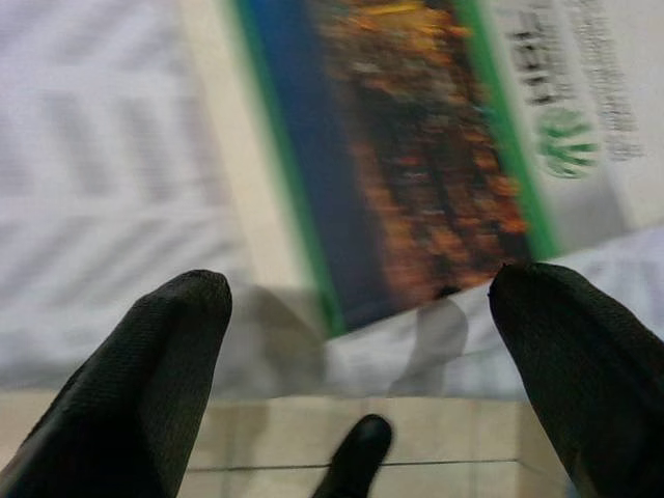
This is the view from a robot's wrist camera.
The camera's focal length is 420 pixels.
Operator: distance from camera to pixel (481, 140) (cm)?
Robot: 12.0
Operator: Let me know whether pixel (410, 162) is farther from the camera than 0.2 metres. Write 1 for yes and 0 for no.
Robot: 0
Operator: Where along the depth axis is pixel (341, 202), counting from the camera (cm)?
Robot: 10.9
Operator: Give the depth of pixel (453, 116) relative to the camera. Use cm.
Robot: 11.8
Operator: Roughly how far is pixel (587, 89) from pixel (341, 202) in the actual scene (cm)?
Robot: 8.6
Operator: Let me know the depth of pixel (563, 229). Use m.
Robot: 0.127
